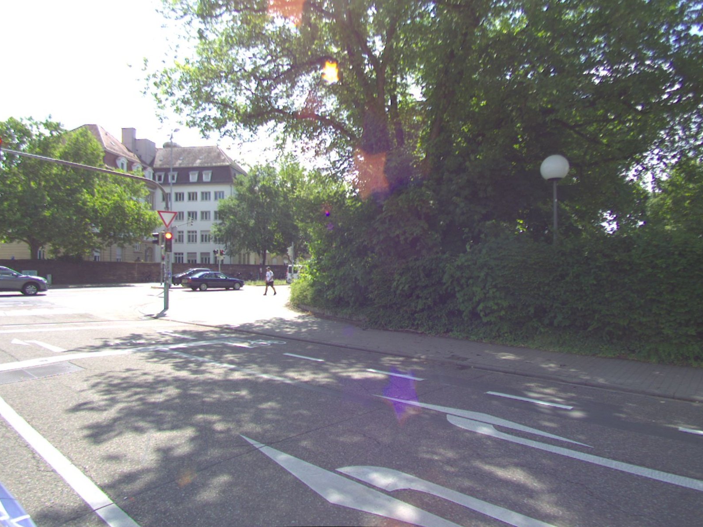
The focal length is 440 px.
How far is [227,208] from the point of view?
61738 millimetres

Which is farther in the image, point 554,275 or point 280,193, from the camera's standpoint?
point 280,193

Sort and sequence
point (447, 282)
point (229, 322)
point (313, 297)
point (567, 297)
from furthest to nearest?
point (313, 297) → point (229, 322) → point (447, 282) → point (567, 297)

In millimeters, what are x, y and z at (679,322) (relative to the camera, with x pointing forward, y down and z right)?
(7646, 962, 5515)

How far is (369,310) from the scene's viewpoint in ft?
39.7

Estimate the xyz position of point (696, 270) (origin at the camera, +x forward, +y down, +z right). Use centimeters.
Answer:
(748, 11, 568)

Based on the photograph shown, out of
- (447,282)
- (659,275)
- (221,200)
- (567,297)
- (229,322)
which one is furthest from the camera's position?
(221,200)

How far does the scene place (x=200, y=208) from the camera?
230ft

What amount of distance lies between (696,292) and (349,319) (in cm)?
794

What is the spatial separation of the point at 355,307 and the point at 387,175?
4.06 m

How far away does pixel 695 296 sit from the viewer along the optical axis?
7.48 metres

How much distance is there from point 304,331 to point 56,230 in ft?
121

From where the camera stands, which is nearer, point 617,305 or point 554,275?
point 617,305

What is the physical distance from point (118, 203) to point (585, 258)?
145 ft

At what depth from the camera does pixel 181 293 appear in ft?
97.0

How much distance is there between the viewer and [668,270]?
7632mm

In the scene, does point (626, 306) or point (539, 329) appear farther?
point (539, 329)

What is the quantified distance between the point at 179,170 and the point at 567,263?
72424mm

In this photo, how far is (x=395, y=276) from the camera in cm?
1135

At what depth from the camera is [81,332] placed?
34.5 ft

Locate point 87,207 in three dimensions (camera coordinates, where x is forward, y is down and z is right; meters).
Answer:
(39.34, -5.00, -24.36)

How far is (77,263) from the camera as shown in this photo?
4366 cm

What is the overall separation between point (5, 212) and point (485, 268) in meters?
42.0
